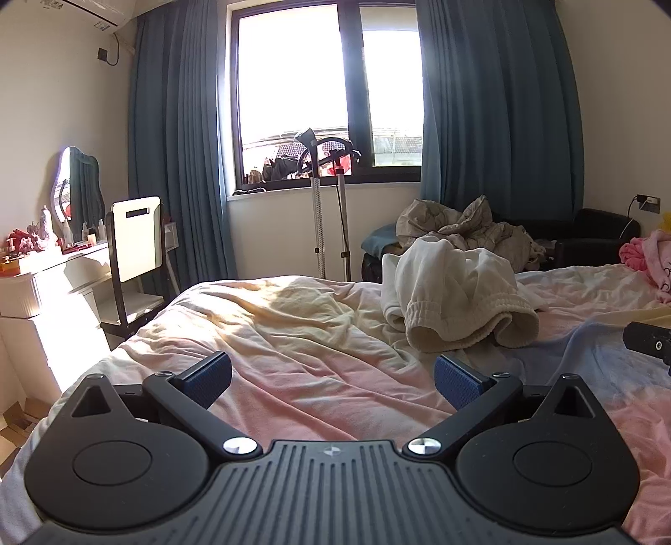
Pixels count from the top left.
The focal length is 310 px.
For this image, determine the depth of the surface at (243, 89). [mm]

1789 mm

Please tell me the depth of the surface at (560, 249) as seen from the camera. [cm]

112.5 cm

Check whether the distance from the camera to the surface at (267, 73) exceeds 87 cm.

yes

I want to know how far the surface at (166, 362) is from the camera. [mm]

394 mm

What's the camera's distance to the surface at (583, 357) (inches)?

14.3 in

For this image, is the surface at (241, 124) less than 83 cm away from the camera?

no

